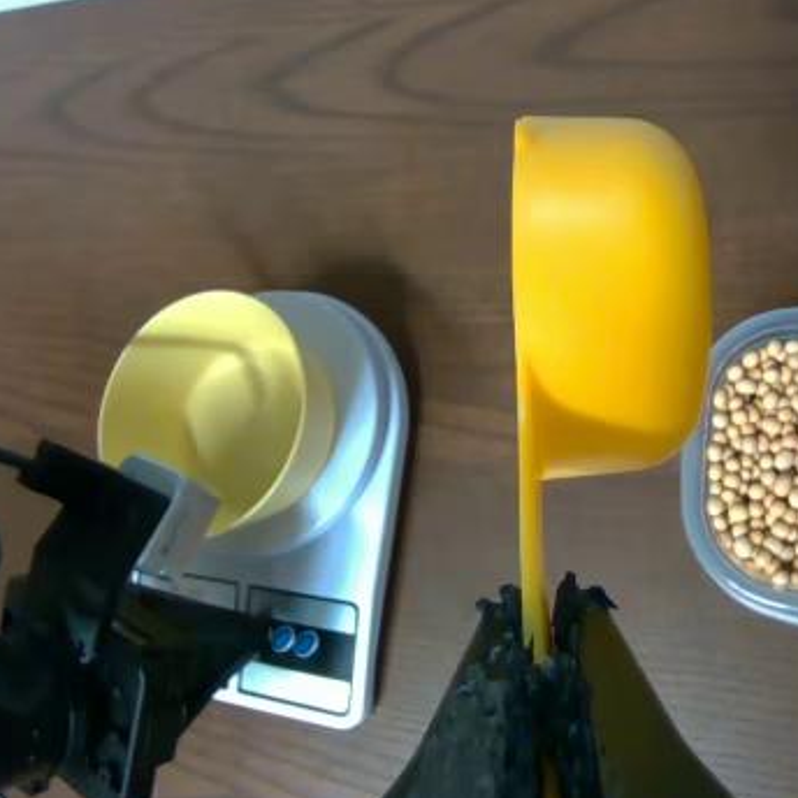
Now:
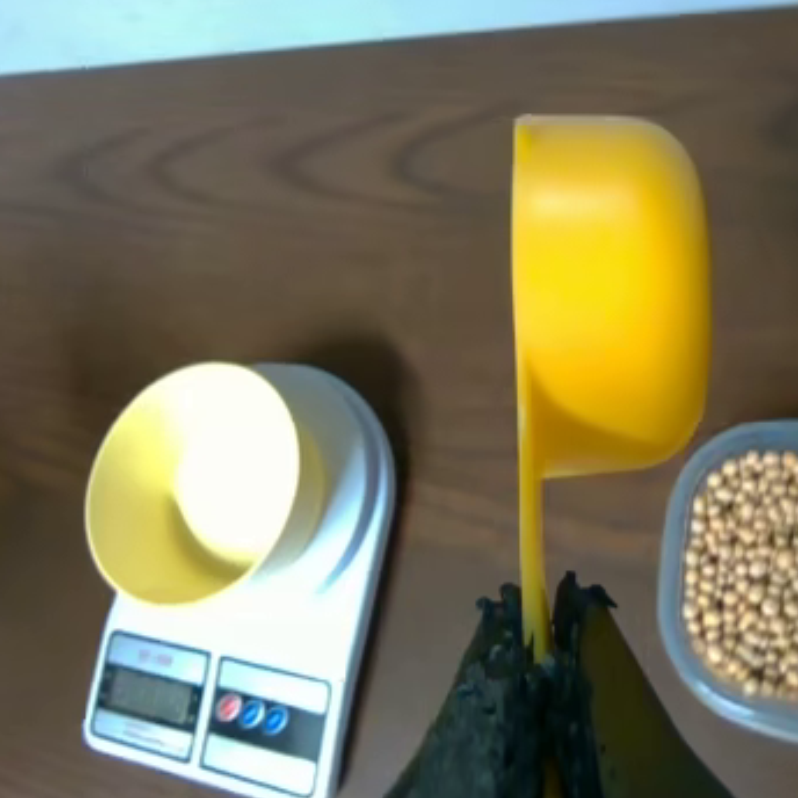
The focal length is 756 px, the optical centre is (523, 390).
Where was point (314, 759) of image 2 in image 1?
[348, 679]
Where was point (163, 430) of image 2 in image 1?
[168, 365]
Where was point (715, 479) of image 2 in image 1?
[735, 371]
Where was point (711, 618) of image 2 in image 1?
[736, 513]
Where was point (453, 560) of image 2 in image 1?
[472, 477]
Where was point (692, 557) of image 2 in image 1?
[714, 453]
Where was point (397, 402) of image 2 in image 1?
[405, 321]
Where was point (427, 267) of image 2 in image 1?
[425, 180]
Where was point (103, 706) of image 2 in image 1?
hidden
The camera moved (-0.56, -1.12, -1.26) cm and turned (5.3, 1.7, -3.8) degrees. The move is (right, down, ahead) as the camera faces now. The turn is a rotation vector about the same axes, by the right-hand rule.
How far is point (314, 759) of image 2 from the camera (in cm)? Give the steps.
In image 1: (348, 679)
Lens distortion: small
Without the rotation = (348, 679) rotated by (-5.3, -1.7, 3.8) degrees = (294, 751)
Parallax in x = 294 - 314 = -20 px
Pixels from centre = 294 - 523 = -229 px
Depth = (focal length * move right - pixels from centre * move ahead) / parallax = (756 * (-0.56) - (-229) * (-1.26)) / (-20) = (-423.36 - 288.54) / (-20) = -711.9 / (-20) = 35.6 cm
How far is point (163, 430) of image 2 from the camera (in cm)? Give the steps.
In image 1: (168, 365)
Lens distortion: small
Without the rotation = (168, 365) rotated by (-5.3, -1.7, 3.8) degrees = (140, 411)
Parallax in x = 140 - 163 = -23 px
Pixels from centre = 140 - 523 = -383 px
Depth = (focal length * move right - pixels from centre * move ahead) / parallax = (756 * (-0.56) - (-383) * (-1.26)) / (-23) = (-423.36 - 482.58) / (-23) = -905.94 / (-23) = 39.4 cm
